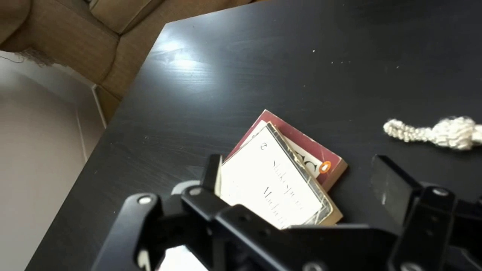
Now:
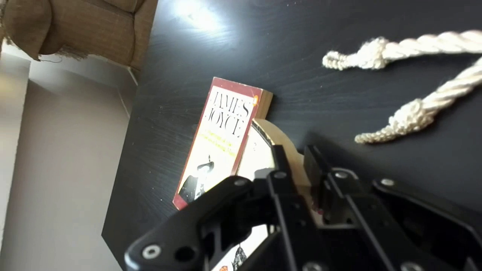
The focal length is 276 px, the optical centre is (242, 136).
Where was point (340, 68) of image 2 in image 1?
[406, 140]
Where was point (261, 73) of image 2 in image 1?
[293, 126]
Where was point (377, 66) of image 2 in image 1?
[461, 146]
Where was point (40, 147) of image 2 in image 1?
out of view
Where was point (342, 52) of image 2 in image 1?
[407, 123]
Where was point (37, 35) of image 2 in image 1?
[3, 29]
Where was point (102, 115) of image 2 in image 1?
[51, 131]
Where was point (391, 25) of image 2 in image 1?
[469, 106]
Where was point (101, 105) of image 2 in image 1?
[52, 119]
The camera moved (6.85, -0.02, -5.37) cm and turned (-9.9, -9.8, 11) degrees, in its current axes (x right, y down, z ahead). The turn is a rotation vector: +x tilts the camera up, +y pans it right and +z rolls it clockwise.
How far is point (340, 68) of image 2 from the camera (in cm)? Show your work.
In image 1: (406, 140)
Lens distortion: small
With the camera's turn undone = (406, 140) rotated by (9.9, 9.8, -11) degrees = (475, 48)
Disparity in x = 475 − 340 = 135 px
Pixels from centre = 475 − 242 = 233 px
Depth = (focal length × move right − pixels from centre × move ahead) ÷ disparity = (276 × 6.85 − 233 × (-5.37)) ÷ 135 = (1890.6 − (-1251.21)) ÷ 135 = 3141.81 ÷ 135 = 23.3 cm
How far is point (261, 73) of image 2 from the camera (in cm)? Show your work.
In image 1: (293, 126)
Lens distortion: small
With the camera's turn undone = (293, 126) rotated by (9.9, 9.8, -11) degrees = (338, 61)
Disparity in x = 338 − 261 = 77 px
Pixels from centre = 338 − 242 = 96 px
Depth = (focal length × move right − pixels from centre × move ahead) ÷ disparity = (276 × 6.85 − 96 × (-5.37)) ÷ 77 = (1890.6 − (-515.52)) ÷ 77 = 2406.12 ÷ 77 = 31.2 cm
